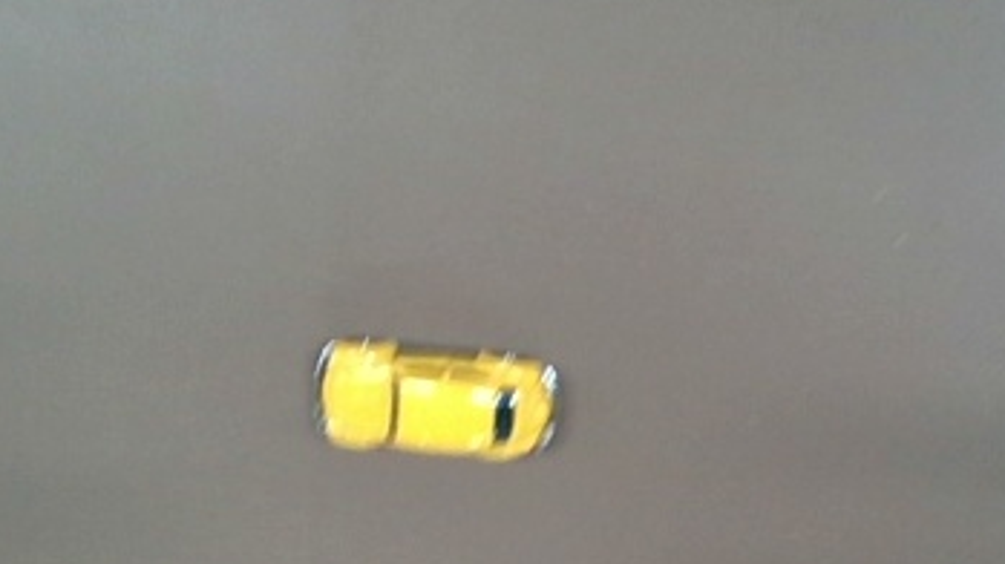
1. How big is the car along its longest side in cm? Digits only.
10.8
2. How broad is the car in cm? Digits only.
4.8
